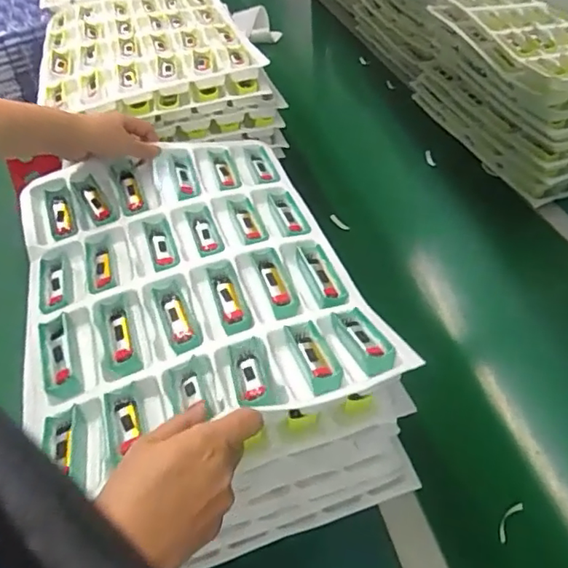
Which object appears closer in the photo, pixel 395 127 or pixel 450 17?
pixel 450 17

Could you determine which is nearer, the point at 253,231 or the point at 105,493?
the point at 105,493

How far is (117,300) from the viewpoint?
1.838 ft

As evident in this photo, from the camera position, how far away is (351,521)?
649 millimetres

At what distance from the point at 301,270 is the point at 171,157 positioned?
0.840 ft

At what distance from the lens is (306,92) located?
5.720 ft

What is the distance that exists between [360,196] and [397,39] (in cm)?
40.0

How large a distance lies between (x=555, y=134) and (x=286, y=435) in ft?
2.117

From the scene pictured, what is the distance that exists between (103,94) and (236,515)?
54.8 cm

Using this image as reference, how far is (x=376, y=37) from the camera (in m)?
1.392

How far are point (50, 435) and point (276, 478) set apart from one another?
7.80 inches

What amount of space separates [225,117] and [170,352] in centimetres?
38.6

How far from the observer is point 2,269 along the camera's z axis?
0.944 m

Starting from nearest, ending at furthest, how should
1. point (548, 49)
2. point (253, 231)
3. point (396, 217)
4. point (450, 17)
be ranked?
point (253, 231), point (548, 49), point (450, 17), point (396, 217)

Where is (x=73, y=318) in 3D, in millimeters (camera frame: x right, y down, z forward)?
(-210, 33, 563)

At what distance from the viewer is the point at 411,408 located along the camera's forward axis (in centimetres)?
51.6

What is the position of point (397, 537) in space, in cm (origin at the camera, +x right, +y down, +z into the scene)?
(11.6, 25.5, 56.3)

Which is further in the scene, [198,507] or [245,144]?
[245,144]

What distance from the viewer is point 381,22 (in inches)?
53.81

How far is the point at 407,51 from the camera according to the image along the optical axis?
48.66 inches

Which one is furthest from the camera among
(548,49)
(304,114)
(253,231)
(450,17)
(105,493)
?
(304,114)

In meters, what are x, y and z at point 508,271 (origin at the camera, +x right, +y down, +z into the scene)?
(0.411, -0.024, 0.966)

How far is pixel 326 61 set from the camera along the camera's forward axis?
5.598ft
